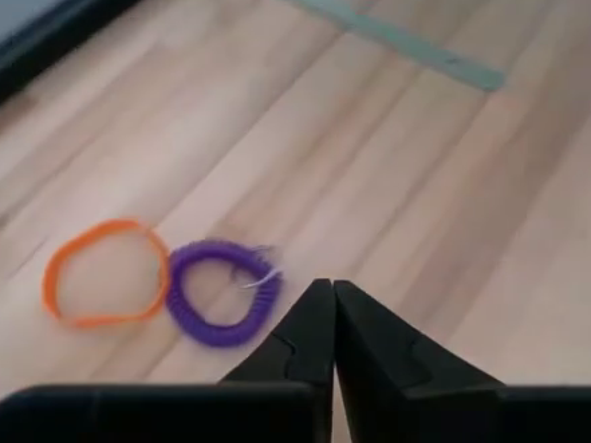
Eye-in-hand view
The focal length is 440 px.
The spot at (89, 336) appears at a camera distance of 18.8 cm.
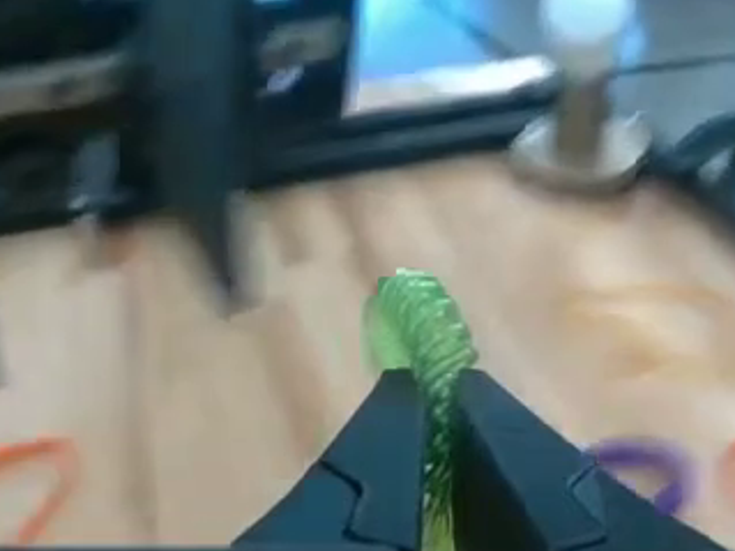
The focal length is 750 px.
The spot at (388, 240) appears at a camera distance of 50.7 cm.
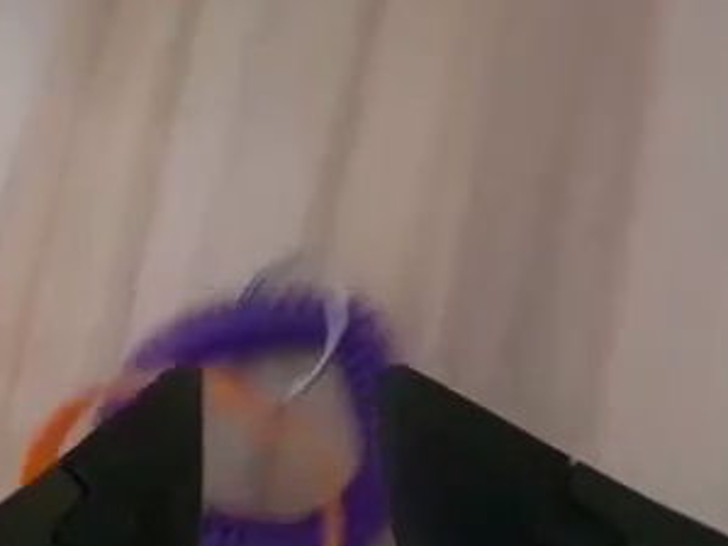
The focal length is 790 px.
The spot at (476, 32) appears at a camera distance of 15.3 cm.
